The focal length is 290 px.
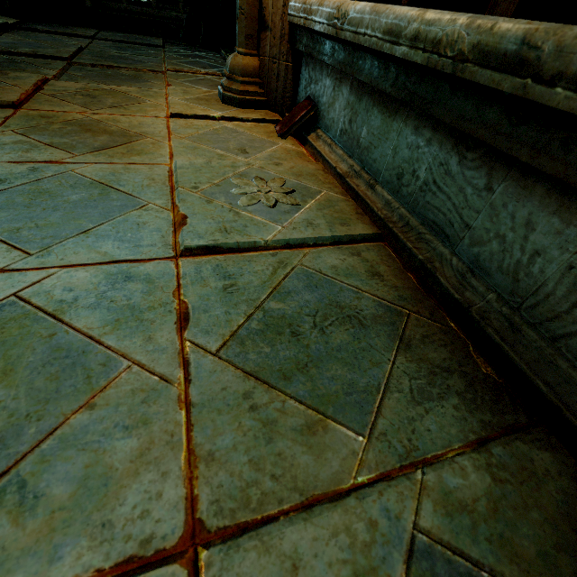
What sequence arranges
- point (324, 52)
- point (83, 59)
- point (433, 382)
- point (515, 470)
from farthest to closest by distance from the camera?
1. point (83, 59)
2. point (324, 52)
3. point (433, 382)
4. point (515, 470)

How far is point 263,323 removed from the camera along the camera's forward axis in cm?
99

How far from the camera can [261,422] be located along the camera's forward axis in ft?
2.50

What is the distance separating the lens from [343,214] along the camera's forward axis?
153 centimetres

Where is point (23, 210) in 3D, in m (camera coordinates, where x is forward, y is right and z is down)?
(1.25, -1.15, -0.34)

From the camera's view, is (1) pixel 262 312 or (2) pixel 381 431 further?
(1) pixel 262 312

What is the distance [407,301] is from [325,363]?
485 mm

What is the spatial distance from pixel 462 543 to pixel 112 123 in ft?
9.31

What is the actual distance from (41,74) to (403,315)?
387 cm

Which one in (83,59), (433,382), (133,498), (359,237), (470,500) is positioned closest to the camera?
(133,498)

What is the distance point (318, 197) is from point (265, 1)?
75.3 inches

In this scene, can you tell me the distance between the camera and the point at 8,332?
0.84 meters

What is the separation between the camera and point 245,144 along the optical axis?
2166 millimetres

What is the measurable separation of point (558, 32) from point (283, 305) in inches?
41.2

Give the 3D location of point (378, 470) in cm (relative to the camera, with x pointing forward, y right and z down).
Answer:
(72, 22, 45)

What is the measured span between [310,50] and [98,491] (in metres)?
2.66

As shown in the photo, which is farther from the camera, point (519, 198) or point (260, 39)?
point (260, 39)

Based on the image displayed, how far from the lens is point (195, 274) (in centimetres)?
112

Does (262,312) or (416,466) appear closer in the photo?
(416,466)

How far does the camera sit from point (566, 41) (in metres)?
0.70

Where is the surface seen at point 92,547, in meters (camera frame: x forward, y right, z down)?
(0.55, -0.38, 0.50)

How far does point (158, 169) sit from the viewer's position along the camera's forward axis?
5.57 feet

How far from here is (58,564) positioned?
1.75 feet
